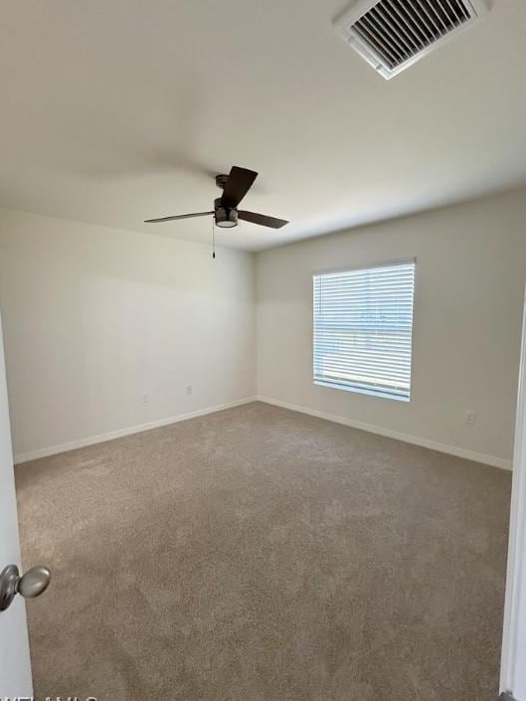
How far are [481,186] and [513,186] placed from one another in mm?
268

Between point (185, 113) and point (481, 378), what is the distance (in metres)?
3.18

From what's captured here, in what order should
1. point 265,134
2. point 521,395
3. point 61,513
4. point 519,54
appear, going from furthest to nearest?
point 61,513 > point 265,134 > point 519,54 > point 521,395

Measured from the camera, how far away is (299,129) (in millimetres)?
1725

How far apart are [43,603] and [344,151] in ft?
9.83

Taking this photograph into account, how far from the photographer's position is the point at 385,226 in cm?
344

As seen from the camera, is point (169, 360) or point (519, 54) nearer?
point (519, 54)

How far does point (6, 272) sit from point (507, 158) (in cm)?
418

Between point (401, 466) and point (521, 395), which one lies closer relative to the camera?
point (521, 395)

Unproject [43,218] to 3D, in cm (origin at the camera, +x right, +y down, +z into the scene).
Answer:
(-220, -132, 307)

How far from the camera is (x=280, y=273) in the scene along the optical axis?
4592 mm

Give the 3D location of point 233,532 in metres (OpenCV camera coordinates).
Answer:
(-0.19, 1.18, 2.03)

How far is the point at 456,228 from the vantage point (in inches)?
116

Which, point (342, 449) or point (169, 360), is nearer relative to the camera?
point (342, 449)

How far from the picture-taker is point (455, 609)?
4.90 ft

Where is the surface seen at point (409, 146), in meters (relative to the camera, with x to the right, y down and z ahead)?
(0.91, -1.26, 1.90)

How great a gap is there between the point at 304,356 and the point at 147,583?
3234mm

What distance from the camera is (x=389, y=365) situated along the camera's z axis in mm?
3556

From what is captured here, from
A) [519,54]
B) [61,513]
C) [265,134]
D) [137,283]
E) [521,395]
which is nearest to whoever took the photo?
[521,395]

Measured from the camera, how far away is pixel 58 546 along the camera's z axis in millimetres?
1922

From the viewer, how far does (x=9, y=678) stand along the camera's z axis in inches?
23.3

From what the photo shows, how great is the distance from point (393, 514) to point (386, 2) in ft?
8.75

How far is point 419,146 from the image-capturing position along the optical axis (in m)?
1.90
